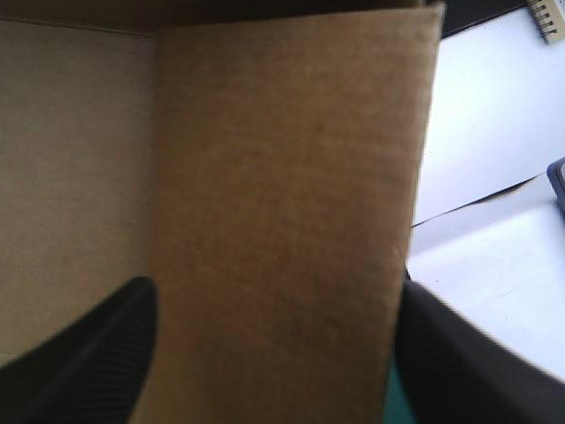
What's the camera's distance to pixel (120, 389)?
A. 26.3 cm
B. 8.6 cm
C. 4.9 cm
D. 15.0 cm
B. 8.6 cm
How far away does pixel (144, 314) sit from the point where this was shot?
A. 5.0 cm
B. 9.8 cm
B. 9.8 cm
How long would a straight line from pixel (449, 174) to pixel (519, 107) be?
A. 3.9 cm
B. 7.1 cm
C. 24.1 cm
D. 13.1 cm
B. 7.1 cm
Which one's nearer, pixel (519, 107) or pixel (139, 374)?
A. pixel (519, 107)
B. pixel (139, 374)
B. pixel (139, 374)
Does pixel (449, 174) or pixel (40, 381) sit farther from the camera?
A. pixel (449, 174)
B. pixel (40, 381)
A. pixel (449, 174)
Pixel (148, 338) is how far from the camera?
A. 32.7 cm
B. 18.2 cm
C. 10.1 cm
D. 5.6 cm
C. 10.1 cm
Estimate the distance that separates pixel (120, 389) and pixel (139, 374).
A. 2.4 cm
B. 1.1 cm
B. 1.1 cm
